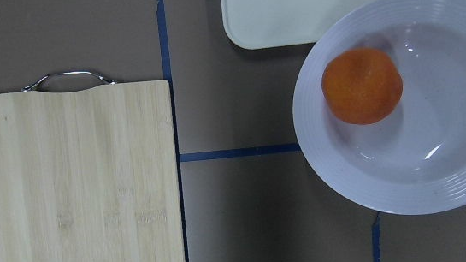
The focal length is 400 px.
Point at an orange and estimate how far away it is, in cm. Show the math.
Position in the image: (362, 86)
Edge pixels: (327, 103), (396, 69)
Span in pixels = √((396 - 327)² + (103 - 69)²) = 77 px
Physical span ≈ 7.9 cm
Distance = focal length × physical span / span in pixels = 400 × 7.9 / 77 = 41.0 cm
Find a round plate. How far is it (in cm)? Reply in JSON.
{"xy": [407, 163], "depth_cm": 47.8}
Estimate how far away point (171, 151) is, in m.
0.477
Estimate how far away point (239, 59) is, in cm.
47.7
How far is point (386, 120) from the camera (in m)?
0.476
